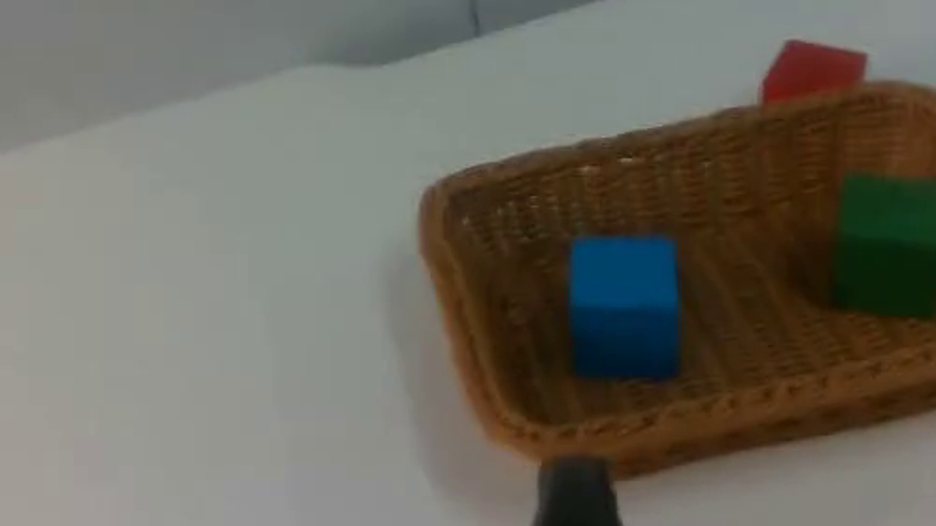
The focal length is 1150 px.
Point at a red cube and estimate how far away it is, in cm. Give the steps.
Pixel: (802, 70)
Endpoints: (767, 74), (865, 53)
Apparent size = √((865 − 767)² + (74 − 53)²) = 100 px
Actual size ≈ 6.1 cm
Depth = focal length × actual size / apparent size = 1150 × 6.1 / 100 = 70.2 cm
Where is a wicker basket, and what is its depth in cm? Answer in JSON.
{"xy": [740, 183], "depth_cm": 63.5}
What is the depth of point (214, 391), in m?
0.591
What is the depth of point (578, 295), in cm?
53.6
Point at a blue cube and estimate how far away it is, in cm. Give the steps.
Pixel: (623, 278)
Endpoints: (624, 238), (624, 376)
Apparent size = 376 − 238 = 138 px
Actual size ≈ 6.6 cm
Depth = focal length × actual size / apparent size = 1150 × 6.6 / 138 = 55.0 cm
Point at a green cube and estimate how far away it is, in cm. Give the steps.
Pixel: (891, 240)
Endpoints: (886, 315), (897, 180)
Apparent size = √((897 − 886)² + (315 − 180)²) = 135 px
Actual size ≈ 6.7 cm
Depth = focal length × actual size / apparent size = 1150 × 6.7 / 135 = 57.1 cm
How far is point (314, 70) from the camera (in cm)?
81.5
